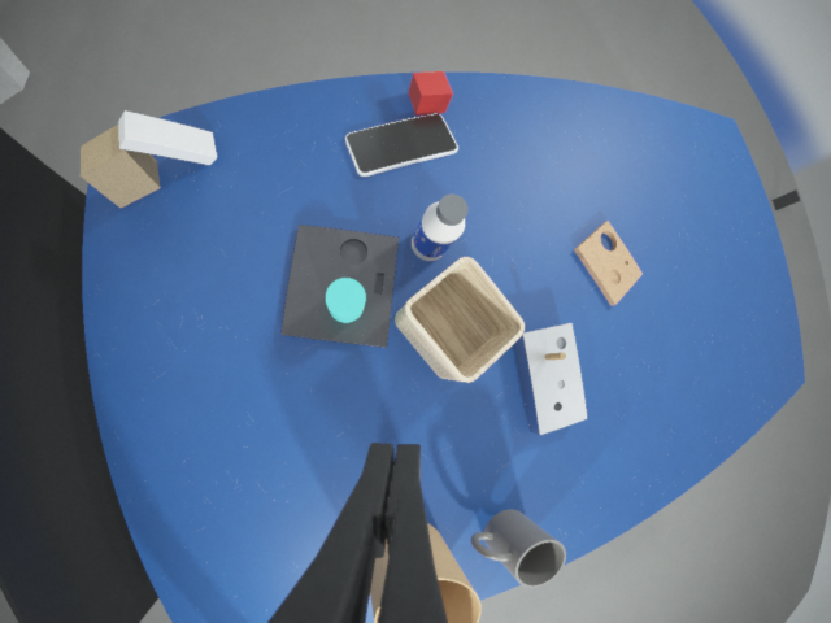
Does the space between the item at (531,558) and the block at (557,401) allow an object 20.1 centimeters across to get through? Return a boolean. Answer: False
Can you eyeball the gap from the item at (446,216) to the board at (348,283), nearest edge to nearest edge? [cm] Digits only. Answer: 1.7
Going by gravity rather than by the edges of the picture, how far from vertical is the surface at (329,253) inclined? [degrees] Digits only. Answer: 90
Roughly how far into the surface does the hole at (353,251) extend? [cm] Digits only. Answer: 0.8
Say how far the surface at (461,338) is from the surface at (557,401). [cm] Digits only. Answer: 15.0
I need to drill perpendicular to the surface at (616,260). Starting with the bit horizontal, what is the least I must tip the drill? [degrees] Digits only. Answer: 90
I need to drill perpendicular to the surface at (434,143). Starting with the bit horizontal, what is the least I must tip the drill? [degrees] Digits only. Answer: 90
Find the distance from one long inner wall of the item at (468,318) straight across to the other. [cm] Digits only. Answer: 8.4
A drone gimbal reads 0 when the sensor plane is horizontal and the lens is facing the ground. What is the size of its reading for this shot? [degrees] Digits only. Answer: 13
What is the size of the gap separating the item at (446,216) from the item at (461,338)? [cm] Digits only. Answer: 2.3
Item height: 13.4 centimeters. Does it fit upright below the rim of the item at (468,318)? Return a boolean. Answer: False
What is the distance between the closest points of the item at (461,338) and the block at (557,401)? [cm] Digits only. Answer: 2.9
